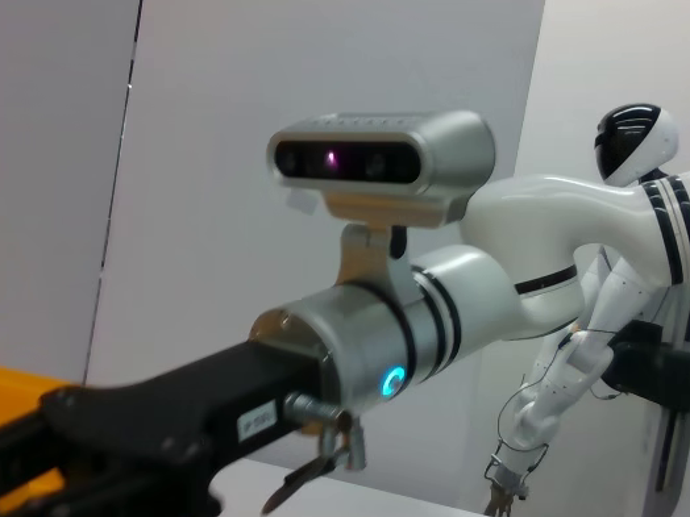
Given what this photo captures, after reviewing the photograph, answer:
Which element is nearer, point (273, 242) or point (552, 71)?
point (273, 242)

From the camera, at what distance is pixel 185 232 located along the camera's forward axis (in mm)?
830

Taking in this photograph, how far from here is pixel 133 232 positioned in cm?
83.9

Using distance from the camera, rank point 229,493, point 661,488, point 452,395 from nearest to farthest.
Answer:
point 229,493
point 452,395
point 661,488

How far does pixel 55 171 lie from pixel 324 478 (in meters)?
0.40

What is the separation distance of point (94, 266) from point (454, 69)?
41.8 centimetres

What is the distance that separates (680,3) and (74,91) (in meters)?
1.95

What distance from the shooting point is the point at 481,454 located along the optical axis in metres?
2.42

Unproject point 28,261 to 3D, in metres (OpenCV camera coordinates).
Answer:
(-0.323, 0.003, 0.821)

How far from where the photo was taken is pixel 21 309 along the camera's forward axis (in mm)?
826

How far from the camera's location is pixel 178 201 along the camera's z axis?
2.725 feet

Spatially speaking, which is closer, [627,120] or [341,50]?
[341,50]

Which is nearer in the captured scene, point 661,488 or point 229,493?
point 229,493

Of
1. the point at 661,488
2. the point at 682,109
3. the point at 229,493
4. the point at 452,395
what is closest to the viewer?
the point at 229,493

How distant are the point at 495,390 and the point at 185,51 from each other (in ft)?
6.10

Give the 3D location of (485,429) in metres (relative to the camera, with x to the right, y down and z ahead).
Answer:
(0.431, 0.528, 2.465)

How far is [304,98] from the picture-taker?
80.7 centimetres

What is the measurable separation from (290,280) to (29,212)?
27.3 centimetres

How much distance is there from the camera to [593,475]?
237.5 centimetres

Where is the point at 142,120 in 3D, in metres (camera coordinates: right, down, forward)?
(-0.209, -0.143, 0.834)

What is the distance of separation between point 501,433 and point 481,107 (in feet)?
4.39

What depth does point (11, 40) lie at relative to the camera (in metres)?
0.79

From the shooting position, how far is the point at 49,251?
0.82 meters
